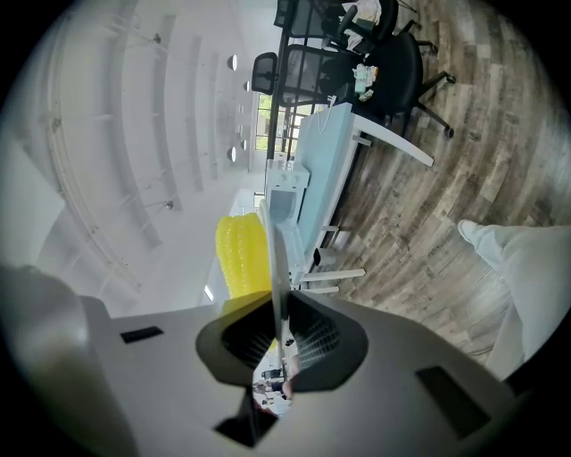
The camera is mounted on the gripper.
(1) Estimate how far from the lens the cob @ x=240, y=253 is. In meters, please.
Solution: About 0.101 meters
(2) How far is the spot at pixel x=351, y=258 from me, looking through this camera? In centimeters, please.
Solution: About 149.9 centimeters
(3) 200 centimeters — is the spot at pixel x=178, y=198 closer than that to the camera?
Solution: No
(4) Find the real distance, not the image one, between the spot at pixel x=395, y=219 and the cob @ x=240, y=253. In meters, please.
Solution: About 1.256 meters
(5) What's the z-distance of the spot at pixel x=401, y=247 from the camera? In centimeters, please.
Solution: About 86.7 centimeters
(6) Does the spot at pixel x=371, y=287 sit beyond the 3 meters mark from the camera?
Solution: No
